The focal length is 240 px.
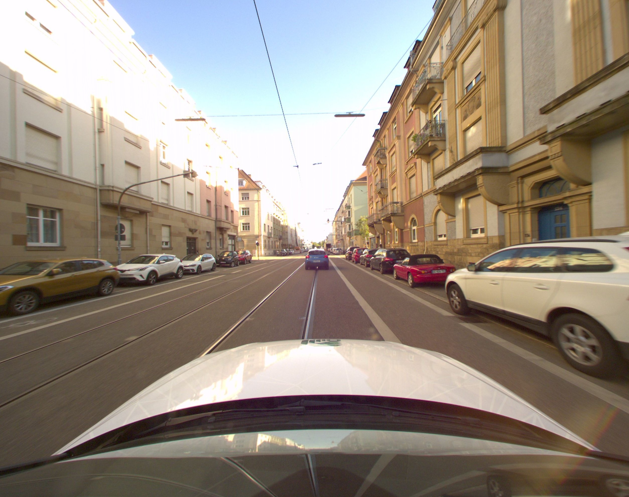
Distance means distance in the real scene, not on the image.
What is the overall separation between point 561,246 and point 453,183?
8873mm

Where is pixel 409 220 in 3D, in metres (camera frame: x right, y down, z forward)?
(7.89, -2.31, 20.22)

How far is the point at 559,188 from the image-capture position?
8662 mm

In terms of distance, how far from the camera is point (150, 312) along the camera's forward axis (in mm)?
6286

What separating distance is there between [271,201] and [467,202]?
55.8 m

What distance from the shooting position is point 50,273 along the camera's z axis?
25.8ft

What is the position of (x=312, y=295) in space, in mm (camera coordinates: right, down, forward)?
(-58, 1497, 7938)

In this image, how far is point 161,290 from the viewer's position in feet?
34.0

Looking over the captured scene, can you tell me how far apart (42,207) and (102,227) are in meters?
2.94

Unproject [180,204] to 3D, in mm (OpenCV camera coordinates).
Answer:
(-12151, -3963, 22128)

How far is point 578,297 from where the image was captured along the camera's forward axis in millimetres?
2983

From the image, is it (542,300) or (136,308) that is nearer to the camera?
(542,300)

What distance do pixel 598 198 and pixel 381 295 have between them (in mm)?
6052

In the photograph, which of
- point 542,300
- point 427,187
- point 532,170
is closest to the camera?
point 542,300

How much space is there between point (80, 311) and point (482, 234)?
49.3 feet

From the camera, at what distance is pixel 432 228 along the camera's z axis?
16046 mm

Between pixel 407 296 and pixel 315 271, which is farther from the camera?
pixel 315 271

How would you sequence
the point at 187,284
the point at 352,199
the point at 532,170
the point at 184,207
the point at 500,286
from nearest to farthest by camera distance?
the point at 500,286 < the point at 532,170 < the point at 187,284 < the point at 184,207 < the point at 352,199

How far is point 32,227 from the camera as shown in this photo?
11.3 meters

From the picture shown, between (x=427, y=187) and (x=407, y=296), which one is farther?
(x=427, y=187)

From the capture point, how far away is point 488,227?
10.2 meters

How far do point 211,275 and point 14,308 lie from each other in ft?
29.8

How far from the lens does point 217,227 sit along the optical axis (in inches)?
1181
